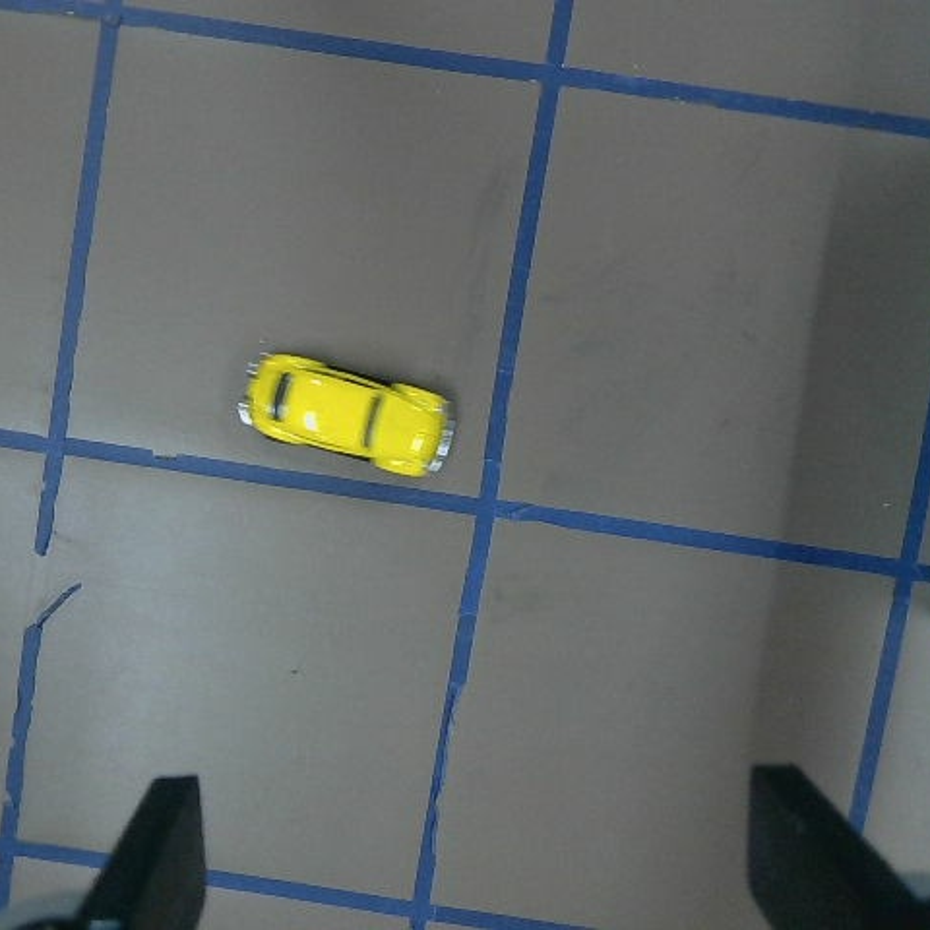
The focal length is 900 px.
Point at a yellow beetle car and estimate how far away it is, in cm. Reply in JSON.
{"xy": [303, 402], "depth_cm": 47.7}
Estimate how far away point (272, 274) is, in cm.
50.2
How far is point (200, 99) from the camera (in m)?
0.495
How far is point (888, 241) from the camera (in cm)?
49.2
